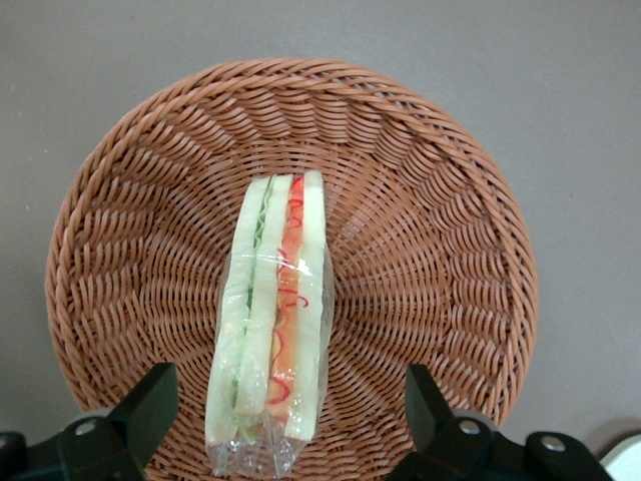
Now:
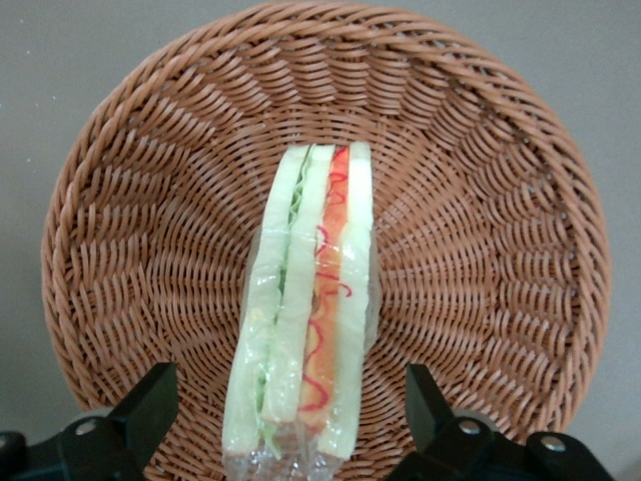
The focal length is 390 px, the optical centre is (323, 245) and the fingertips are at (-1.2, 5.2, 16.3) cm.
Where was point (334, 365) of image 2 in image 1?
[294, 365]
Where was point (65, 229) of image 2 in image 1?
[64, 268]
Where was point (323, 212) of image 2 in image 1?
[282, 236]
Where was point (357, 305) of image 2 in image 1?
[313, 313]
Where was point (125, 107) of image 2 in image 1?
[108, 160]
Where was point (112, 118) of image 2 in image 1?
[97, 170]
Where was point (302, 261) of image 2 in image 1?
[266, 279]
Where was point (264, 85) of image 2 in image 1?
[227, 128]
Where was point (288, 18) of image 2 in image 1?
[239, 74]
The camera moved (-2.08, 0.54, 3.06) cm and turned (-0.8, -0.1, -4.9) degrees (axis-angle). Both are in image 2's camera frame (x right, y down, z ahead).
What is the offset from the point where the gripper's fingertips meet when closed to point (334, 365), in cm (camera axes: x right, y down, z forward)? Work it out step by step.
In image 1: (294, 365)
Lens distortion: small
Corrected for the turn = (294, 365) rotated by (0.8, 0.1, 4.9) degrees = (285, 356)
Parallax in x = 285 - 334 = -49 px
Pixels from centre = 285 - 323 = -38 px
Depth = (focal length × move right - pixels from centre × move ahead) / parallax = (390 × (-2.08) - (-38) × 3.06) / (-49) = (-811.2 - (-116.28)) / (-49) = -694.92 / (-49) = 14.2 cm
Right of the camera = (x - centre x) × depth / focal length = (334 - 323) × 14.2 / 390 = 0.4 cm
Down from the camera = (y - centre y) × depth / focal length = (365 - 245) × 14.2 / 390 = 4.4 cm
From the fingertips = (right, down, depth) - fingertips = (0.4, 4.4, 14.2) - (-1.2, 5.2, 16.3) = (1.6, -0.8, -2.1) cm
Between the fingers? maybe
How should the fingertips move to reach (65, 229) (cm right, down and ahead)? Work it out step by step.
In image 1: (64, 268)
Lens distortion: small
Corrected for the turn = (64, 268) rotated by (0.8, 0.1, 4.9) degrees = (64, 240)
Parallax in y = 240 - 229 = 11 px
Pixels from centre = 240 - 245 = -5 px
Depth = (focal length × move down - pixels from centre × move ahead) / parallax = (390 × 0.54 - (-5) × 3.06) / 11 = (210.6 - (-15.3)) / 11 = 225.9 / 11 = 20.5 cm
Right of the camera = (x - centre x) × depth / focal length = (65 - 323) × 20.5 / 390 = -13.6 cm
Down from the camera = (y - centre y) × depth / focal length = (229 - 245) × 20.5 / 390 = -0.8 cm
From the fingertips = (right, down, depth) - fingertips = (-13.6, -0.8, 20.5) - (-1.2, 5.2, 16.3) = (-12.4, -6.0, 4.2) cm
Between the fingers? no
